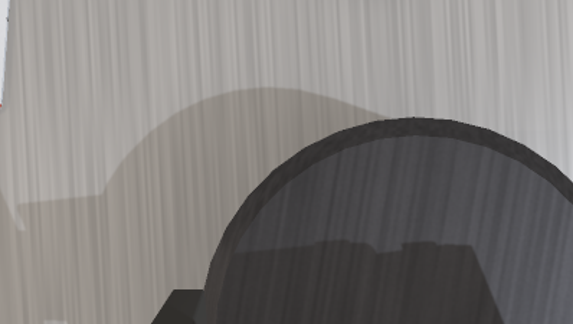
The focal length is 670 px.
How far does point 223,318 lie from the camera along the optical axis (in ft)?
0.419

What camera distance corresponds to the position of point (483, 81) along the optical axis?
0.161 m

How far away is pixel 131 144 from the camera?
0.549ft

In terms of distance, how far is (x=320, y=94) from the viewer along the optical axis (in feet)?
0.538

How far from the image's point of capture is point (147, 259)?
0.542 ft

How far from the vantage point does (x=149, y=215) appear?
0.166 meters

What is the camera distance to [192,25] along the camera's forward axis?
16.8 cm

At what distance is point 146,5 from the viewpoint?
16.9 cm
